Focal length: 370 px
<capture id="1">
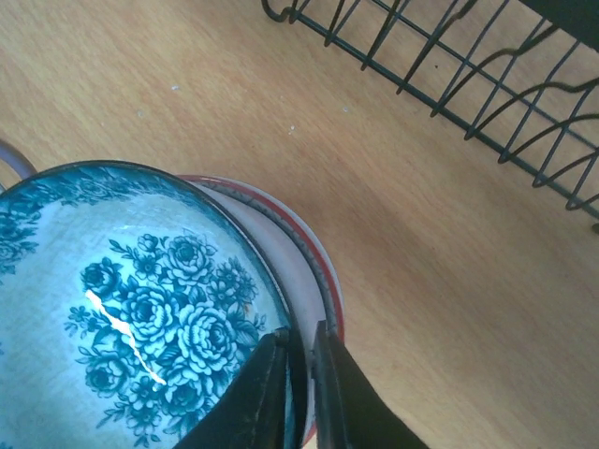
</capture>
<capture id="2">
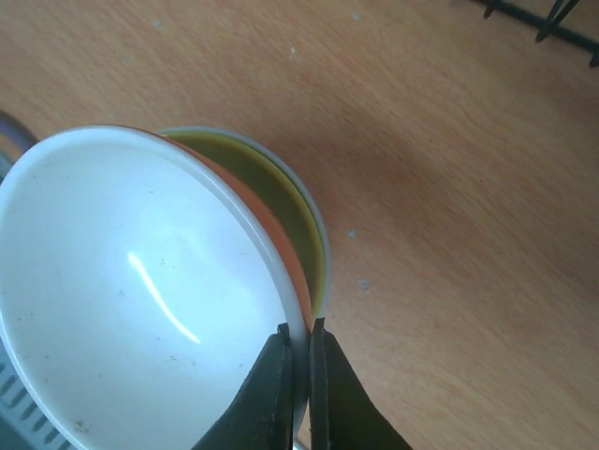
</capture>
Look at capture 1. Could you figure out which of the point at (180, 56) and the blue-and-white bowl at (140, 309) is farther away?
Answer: It would be the point at (180, 56).
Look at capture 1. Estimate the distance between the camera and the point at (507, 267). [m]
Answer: It's about 0.249 m away.
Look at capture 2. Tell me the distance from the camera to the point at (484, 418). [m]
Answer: 0.205 m from the camera.
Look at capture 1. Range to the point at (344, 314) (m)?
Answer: Its depth is about 0.242 m.
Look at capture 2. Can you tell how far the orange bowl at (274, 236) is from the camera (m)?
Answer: About 0.092 m from the camera.
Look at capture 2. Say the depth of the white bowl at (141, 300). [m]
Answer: It's 0.150 m away.
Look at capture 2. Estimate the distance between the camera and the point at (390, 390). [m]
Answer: I'd say 0.212 m.
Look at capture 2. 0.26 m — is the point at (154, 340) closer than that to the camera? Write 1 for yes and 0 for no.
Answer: 1
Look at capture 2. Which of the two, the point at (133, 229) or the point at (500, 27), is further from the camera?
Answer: the point at (500, 27)
